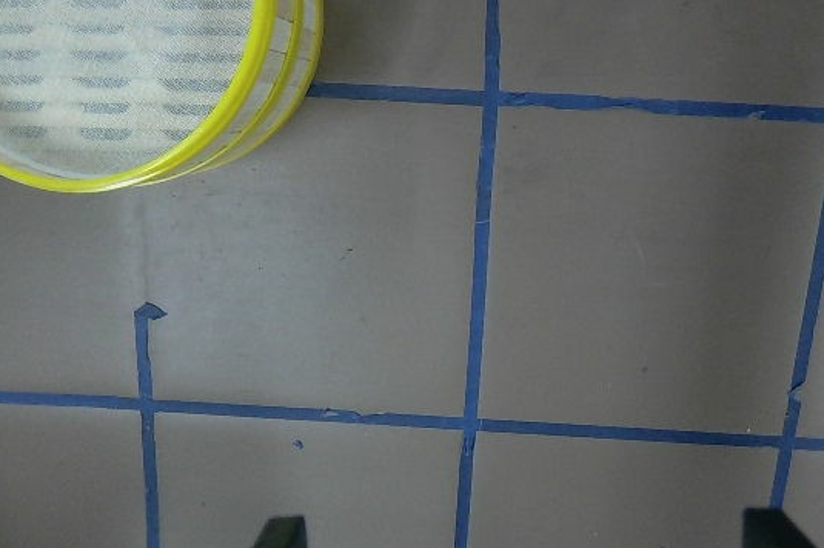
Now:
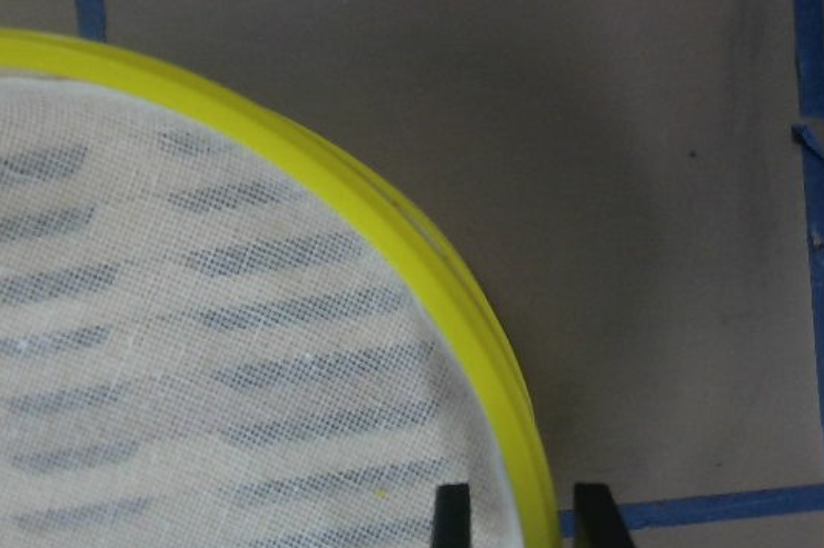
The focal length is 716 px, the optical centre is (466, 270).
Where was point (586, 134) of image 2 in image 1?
out of view
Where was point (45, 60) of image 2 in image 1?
out of view
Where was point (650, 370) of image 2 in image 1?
[397, 10]
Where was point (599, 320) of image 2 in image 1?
out of view
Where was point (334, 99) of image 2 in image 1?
out of view
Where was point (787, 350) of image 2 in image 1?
[471, 11]
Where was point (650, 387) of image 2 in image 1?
[396, 20]
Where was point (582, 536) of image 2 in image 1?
on the gripper
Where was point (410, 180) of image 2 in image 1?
out of view
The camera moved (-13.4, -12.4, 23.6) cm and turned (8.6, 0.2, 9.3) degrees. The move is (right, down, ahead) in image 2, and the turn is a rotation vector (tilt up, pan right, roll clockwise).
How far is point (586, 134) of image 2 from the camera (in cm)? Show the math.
Match in image 1: out of view, so can't triangulate
Estimated depth ≈ 24.5 cm
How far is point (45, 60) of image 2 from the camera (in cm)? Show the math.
Match in image 1: out of view, so can't triangulate
Estimated depth ≈ 14.6 cm
